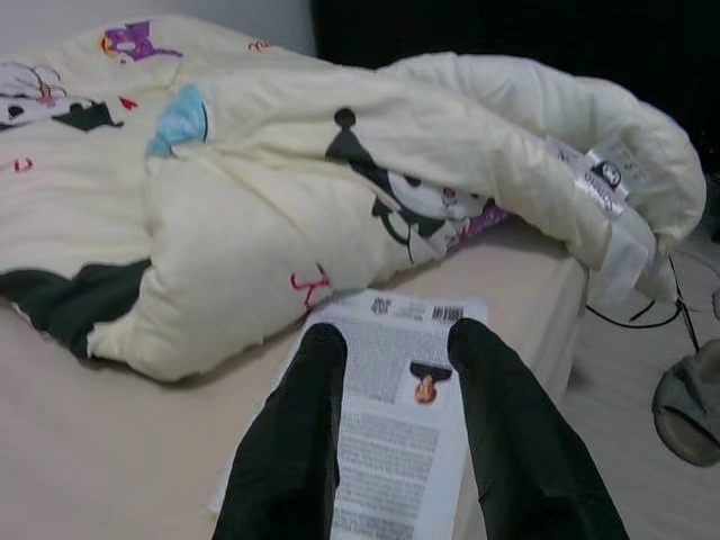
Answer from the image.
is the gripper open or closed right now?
it's open, with a clear gap between the two fingers.
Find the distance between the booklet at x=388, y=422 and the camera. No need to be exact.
Looks like 0.30 m.
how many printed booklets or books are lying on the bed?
there's just one.
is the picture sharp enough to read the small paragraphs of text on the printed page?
no, the image is too soft and grainy to read the small text.
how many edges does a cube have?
a cube has 12 edges.
